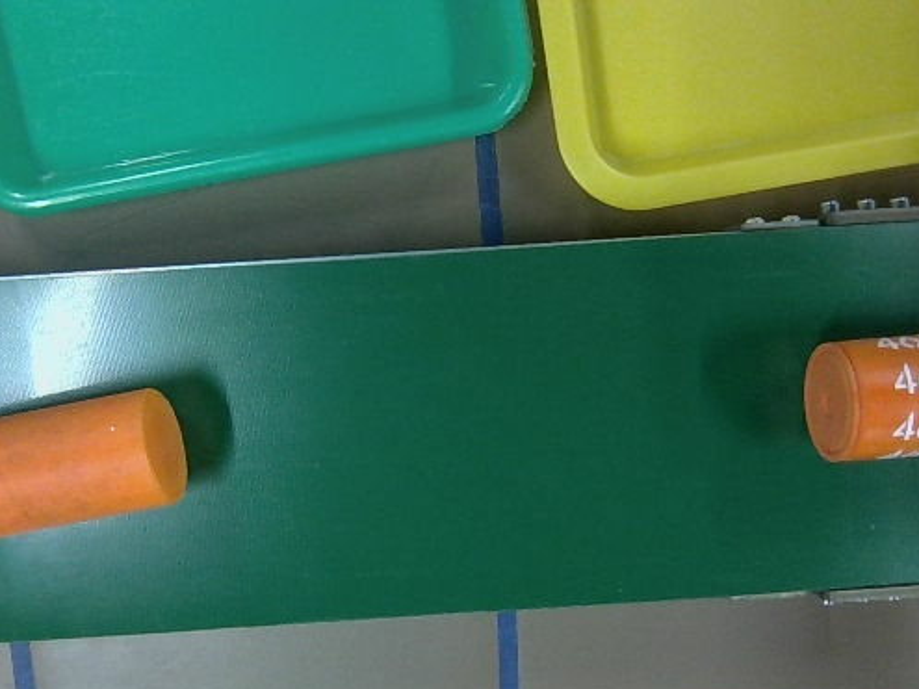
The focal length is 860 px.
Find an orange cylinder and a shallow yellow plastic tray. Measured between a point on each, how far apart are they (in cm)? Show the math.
Orange cylinder: at (91, 459), depth ~ 32.4 cm
Shallow yellow plastic tray: at (689, 101), depth ~ 39.8 cm
Difference across the image ~ 29.5 cm
Depth difference = 39.8 - 32.4 = 7.4 cm
Straight-line distance = sqrt(difference across the image**2 + depth difference**2) = sqrt(29.5**2 + 7.4**2) = 30.4 cm
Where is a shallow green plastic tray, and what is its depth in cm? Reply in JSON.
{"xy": [82, 101], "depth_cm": 39.3}
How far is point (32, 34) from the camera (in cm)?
38.8
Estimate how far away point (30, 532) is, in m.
0.358
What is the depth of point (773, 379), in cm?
35.3
